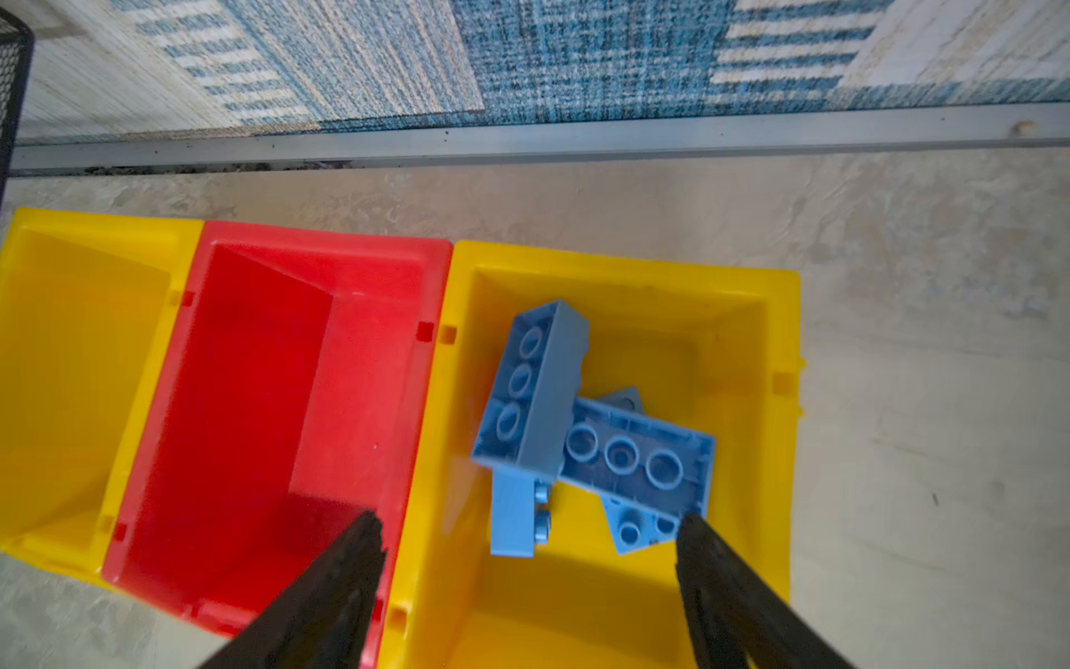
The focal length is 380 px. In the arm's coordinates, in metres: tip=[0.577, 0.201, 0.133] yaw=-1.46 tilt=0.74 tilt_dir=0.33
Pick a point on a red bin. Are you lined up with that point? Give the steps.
Red bin: at (280, 437)
Going straight down, the gripper lands at: (562, 488)
Gap right in the picture ≈ -0.154 m
Gap up in the picture ≈ 0.023 m
Picture right, in the arm's axes = (cos(yaw), sin(yaw)) = (cos(-1.46), sin(-1.46)) = (0.111, -0.994)
Picture up, in the arm's axes = (-sin(yaw), cos(yaw)) = (0.994, 0.111)
Move = gap right × picture right + gap up × picture up = -0.154 × (0.111, -0.994) + 0.023 × (0.994, 0.111) = (0.006, 0.156) m
Goal = tip + move = (0.577, 0.201) + (0.006, 0.156) = (0.583, 0.357) m
Distance to move = √(0.006² + 0.156²) = 0.156 m
Lined up (within 0.02 m)? 0.156 ≥ 0.02, so no
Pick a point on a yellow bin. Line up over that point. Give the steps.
Yellow bin: at (95, 272)
Going straight down, the gripper lands at: (562, 488)
Gap right in the picture ≈ -0.262 m
Gap up in the picture ≈ 0.110 m
Picture right, in the arm's axes = (cos(yaw), sin(yaw)) = (cos(-1.46), sin(-1.46)) = (0.111, -0.994)
Picture up, in the arm's axes = (-sin(yaw), cos(yaw)) = (0.994, 0.111)
Move = gap right × picture right + gap up × picture up = -0.262 × (0.111, -0.994) + 0.110 × (0.994, 0.111) = (0.080, 0.273) m
Goal = tip + move = (0.577, 0.201) + (0.080, 0.273) = (0.657, 0.474) m
Distance to move = √(0.080² + 0.273²) = 0.284 m
Lined up before moving (within 0.02 m)? 0.284 ≥ 0.02, so no
